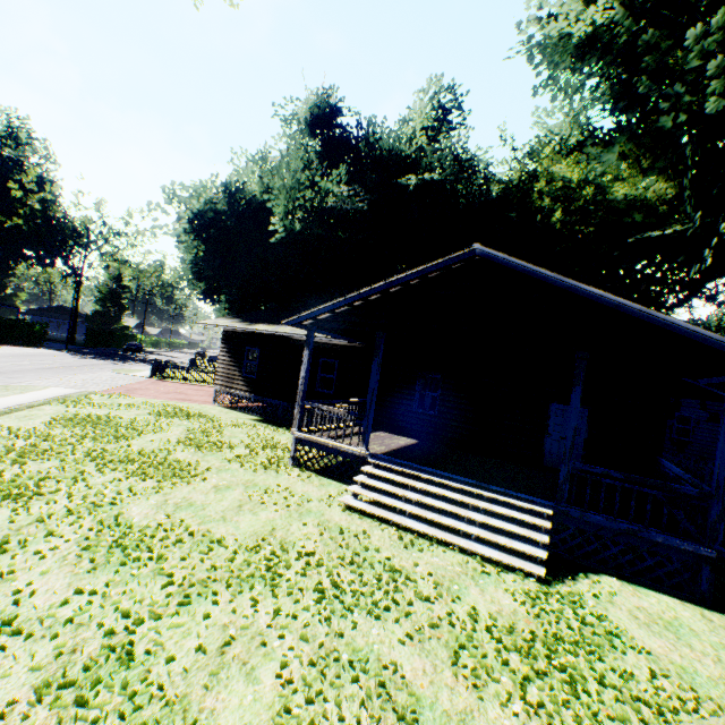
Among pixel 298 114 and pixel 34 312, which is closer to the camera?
pixel 298 114

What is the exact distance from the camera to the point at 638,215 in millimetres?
17766

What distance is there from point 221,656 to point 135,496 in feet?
15.9

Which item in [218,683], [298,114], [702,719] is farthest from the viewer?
[298,114]

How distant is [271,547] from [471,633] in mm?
3396

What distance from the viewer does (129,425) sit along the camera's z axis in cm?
1324

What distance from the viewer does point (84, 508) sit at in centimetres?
686

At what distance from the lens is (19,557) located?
5.18 meters

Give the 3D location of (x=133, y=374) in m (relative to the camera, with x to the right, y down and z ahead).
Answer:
(-18.03, 0.93, 28.48)

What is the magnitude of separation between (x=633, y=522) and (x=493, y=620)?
4622mm

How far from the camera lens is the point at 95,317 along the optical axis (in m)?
70.7

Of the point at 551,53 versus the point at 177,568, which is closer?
the point at 177,568

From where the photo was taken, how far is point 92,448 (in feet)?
33.6

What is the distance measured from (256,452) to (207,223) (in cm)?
1690

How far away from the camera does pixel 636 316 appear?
7113 millimetres

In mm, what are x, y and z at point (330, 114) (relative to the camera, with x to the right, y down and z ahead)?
(-2090, -16025, 23469)

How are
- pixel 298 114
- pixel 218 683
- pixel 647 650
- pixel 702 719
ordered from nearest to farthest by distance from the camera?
pixel 218 683 < pixel 702 719 < pixel 647 650 < pixel 298 114

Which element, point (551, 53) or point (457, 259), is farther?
point (551, 53)

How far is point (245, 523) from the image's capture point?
283 inches

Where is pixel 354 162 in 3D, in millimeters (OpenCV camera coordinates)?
(-607, -14280, 25891)

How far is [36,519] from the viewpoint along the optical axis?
242 inches

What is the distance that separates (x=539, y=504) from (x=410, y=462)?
3186 millimetres

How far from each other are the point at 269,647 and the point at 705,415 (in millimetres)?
27493
